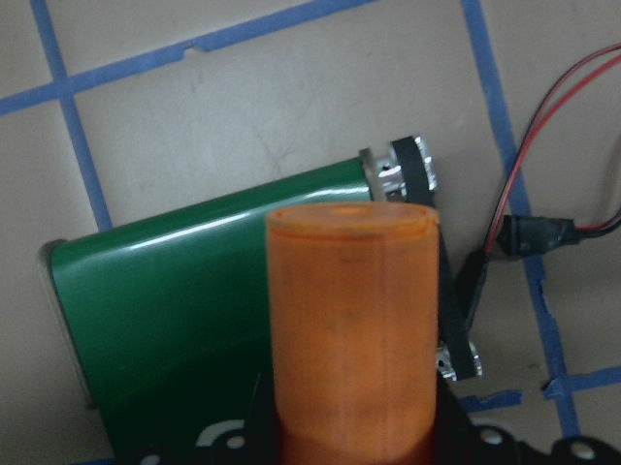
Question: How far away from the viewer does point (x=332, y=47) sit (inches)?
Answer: 9.8in

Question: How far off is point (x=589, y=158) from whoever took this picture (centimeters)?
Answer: 23.8cm

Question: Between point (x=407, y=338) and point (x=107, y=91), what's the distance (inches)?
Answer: 9.3in

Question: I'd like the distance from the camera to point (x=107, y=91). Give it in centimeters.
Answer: 26.7cm

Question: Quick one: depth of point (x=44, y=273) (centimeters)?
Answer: 20.4cm

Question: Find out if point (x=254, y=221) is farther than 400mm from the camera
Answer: no

